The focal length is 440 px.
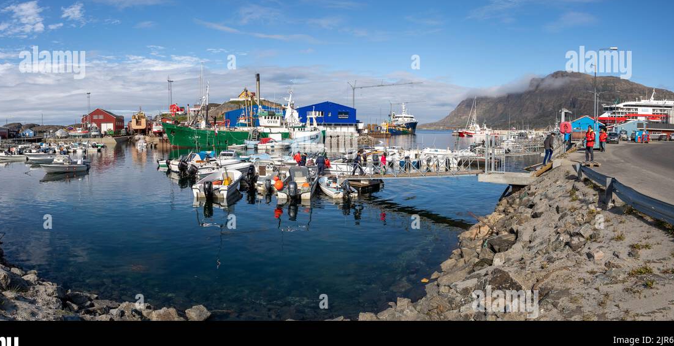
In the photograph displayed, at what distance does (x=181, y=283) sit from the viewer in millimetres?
15058

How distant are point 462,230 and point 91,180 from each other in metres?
36.6

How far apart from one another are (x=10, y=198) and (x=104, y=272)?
22.4 meters

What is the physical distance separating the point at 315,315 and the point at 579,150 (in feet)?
97.6

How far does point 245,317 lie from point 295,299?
1.89 meters

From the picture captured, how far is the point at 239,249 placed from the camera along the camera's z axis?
19.3 metres

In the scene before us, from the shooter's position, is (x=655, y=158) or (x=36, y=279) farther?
(x=655, y=158)

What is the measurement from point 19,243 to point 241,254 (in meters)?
10.7

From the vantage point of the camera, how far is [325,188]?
31.9 meters

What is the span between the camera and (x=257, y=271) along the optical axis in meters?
16.4

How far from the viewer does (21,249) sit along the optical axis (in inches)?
747

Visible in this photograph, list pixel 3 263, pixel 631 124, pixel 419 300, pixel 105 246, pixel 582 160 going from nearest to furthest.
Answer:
pixel 419 300 → pixel 3 263 → pixel 105 246 → pixel 582 160 → pixel 631 124

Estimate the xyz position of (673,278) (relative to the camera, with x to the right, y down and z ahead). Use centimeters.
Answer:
(617, 193, 832)

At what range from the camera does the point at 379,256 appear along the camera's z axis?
60.8 ft

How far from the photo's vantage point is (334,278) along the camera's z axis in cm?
1580

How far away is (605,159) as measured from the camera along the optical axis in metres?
26.3

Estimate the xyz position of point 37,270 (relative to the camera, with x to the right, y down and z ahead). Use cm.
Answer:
(-1117, 362, 1620)

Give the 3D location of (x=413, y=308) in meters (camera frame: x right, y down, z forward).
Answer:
(1.99, 3.55, 11.72)

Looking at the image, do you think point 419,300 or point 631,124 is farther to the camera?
point 631,124

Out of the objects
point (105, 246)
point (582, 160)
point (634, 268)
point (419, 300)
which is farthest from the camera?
point (582, 160)

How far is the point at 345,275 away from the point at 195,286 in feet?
17.2

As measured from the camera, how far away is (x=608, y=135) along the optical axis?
153 feet

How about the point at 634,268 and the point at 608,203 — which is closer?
the point at 634,268
